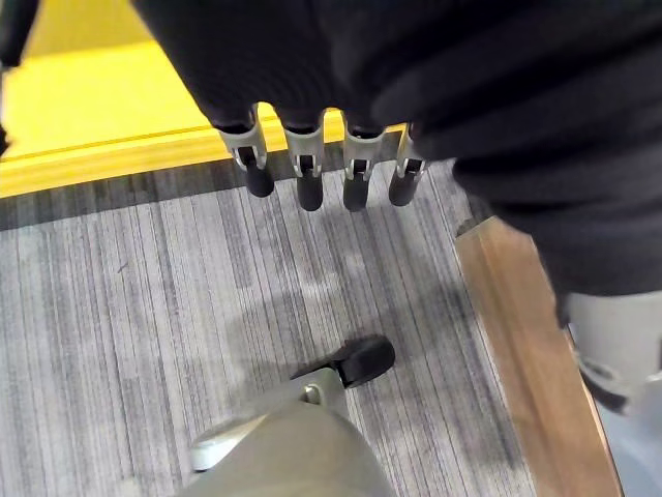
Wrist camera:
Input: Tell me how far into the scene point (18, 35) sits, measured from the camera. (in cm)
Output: 11.9
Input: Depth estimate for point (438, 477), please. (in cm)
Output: 56.4
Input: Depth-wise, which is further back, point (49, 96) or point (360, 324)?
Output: point (360, 324)
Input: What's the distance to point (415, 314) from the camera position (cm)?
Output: 60.6
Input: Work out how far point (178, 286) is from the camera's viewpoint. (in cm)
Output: 58.7
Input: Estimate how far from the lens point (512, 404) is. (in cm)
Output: 62.7
